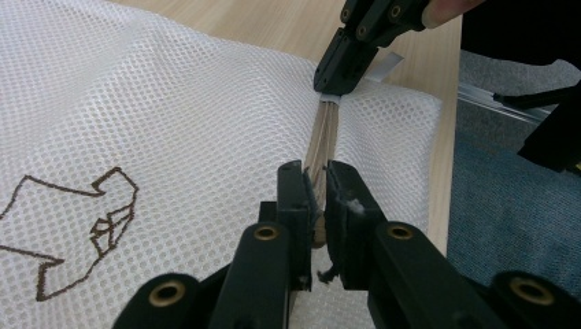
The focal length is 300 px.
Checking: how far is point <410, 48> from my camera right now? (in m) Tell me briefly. 0.242 m or so.
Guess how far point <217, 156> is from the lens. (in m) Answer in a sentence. It's roughly 0.170 m from the lens.
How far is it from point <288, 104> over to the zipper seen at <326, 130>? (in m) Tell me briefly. Estimated: 0.030 m.
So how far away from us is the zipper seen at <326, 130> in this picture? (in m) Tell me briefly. Close to 0.182 m.
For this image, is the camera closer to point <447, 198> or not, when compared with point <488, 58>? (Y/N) Y
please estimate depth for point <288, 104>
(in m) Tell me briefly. Somewhere near 0.189 m.
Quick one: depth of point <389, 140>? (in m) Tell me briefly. 0.182 m, roughly.
